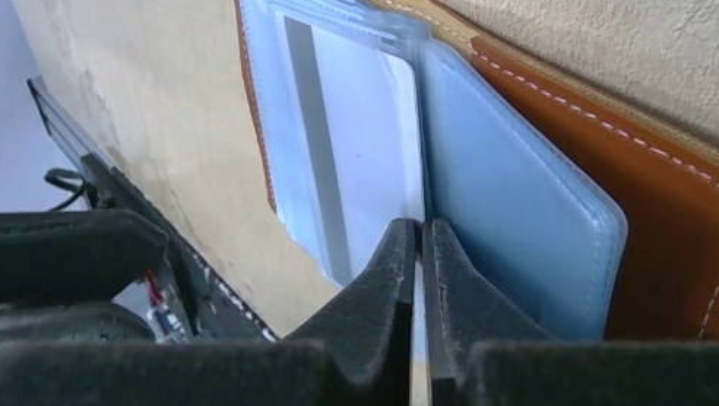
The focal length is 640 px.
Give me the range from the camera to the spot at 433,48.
124 millimeters
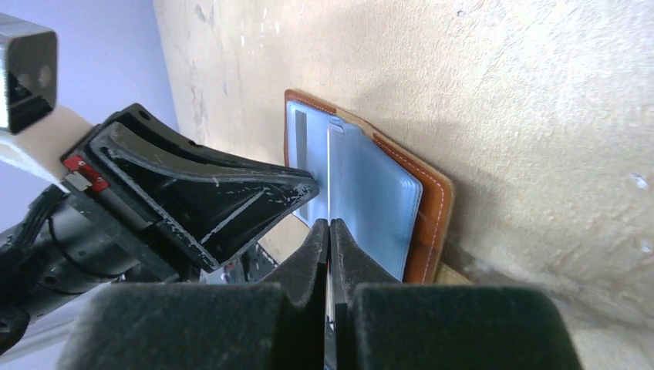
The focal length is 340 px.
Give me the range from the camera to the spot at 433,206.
141 millimeters
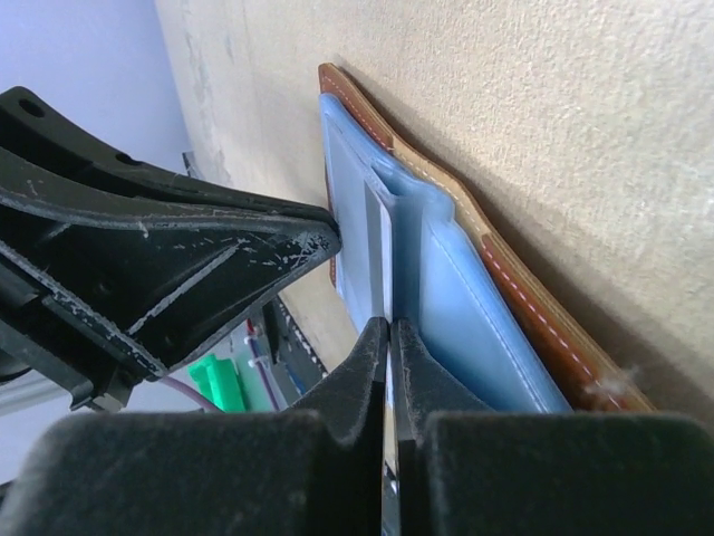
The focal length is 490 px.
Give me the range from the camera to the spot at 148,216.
159 millimeters
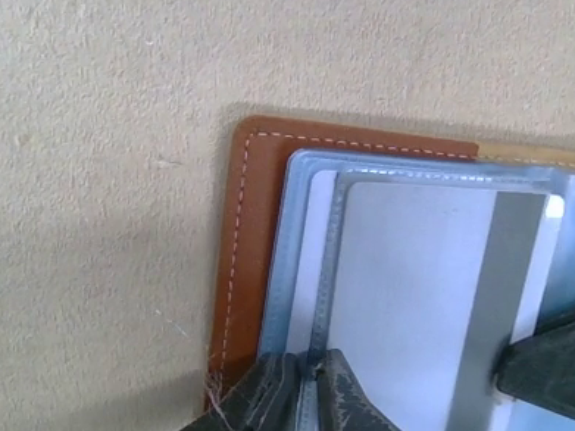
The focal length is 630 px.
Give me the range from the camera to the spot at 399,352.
153 millimeters
